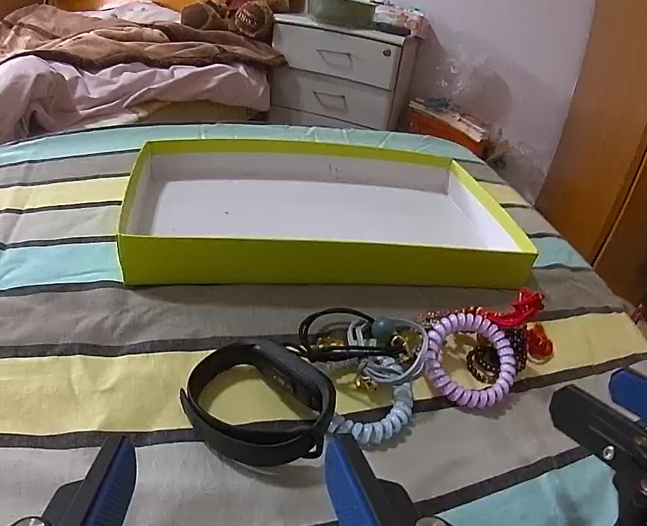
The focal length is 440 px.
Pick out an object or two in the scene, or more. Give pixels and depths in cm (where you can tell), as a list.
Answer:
- black band [257, 402]
- striped tabletop [12, 402]: 15.5 cm

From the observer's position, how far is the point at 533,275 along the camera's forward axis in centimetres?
32.9

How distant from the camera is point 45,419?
0.506 feet

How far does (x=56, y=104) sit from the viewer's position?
0.69 metres

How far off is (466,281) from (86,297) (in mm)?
243

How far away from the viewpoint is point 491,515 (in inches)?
6.30

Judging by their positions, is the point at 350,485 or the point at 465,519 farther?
the point at 465,519

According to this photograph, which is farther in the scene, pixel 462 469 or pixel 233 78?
pixel 233 78

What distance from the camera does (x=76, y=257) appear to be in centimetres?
24.7

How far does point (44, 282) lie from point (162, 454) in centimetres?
14.1

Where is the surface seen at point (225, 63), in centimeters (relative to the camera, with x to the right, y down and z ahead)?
(-24.8, -57.7, 113.3)

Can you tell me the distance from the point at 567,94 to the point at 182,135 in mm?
1585

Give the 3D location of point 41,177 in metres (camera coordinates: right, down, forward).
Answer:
(-0.248, -0.087, 0.330)

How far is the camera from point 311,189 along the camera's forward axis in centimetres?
36.4

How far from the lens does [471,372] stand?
233 millimetres

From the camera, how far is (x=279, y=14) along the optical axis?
1.23m

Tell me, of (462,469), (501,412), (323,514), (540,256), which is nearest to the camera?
(323,514)

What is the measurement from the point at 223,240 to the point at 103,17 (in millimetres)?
1883
